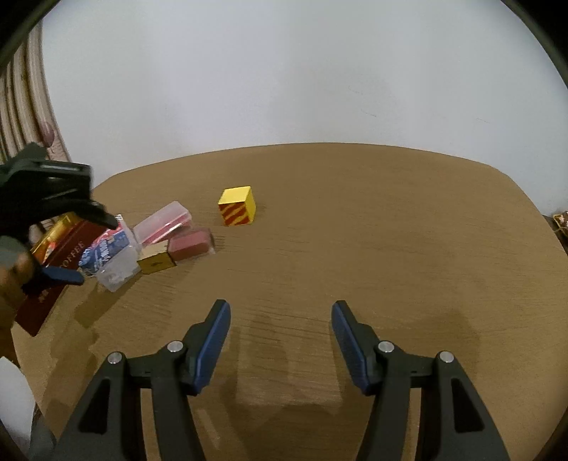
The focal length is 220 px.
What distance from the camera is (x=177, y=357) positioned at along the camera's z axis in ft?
0.222

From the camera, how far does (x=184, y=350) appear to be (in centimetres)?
7.1

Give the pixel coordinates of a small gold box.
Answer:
[155, 261]

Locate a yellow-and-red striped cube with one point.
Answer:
(237, 206)

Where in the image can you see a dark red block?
[190,245]

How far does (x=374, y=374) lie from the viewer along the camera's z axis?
6.3 cm

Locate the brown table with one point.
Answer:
(391, 248)
